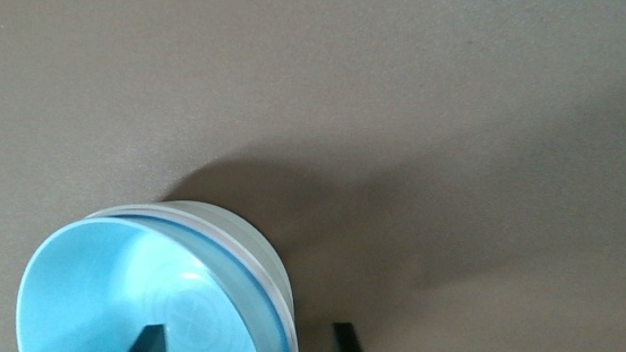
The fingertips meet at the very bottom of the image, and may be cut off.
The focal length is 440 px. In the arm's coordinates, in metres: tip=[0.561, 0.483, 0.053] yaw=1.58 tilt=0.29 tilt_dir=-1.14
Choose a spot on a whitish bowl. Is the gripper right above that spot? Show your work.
Whitish bowl: pixel (262, 251)
Where the gripper would land: (279, 287)
Error right in the picture ≈ -0.004 m
Error up in the picture ≈ 0.024 m
Picture right, in the arm's axes = (cos(yaw), sin(yaw)) = (cos(1.58), sin(1.58)) = (-0.009, 1.000)
Picture up, in the arm's axes = (-sin(yaw), cos(yaw)) = (-1.000, -0.009)
Move = error right * picture right + error up * picture up = -0.004 * (-0.009, 1.000) + 0.024 * (-1.000, -0.009) = (-0.024, -0.004) m
New position = tip + move = (0.561, 0.483) + (-0.024, -0.004) = (0.537, 0.479) m
Length of the move = sqrt((-0.024)^2 + (-0.004)^2) = 0.024 m
Lined up (within 0.02 m)? 0.024 >= 0.02, so no
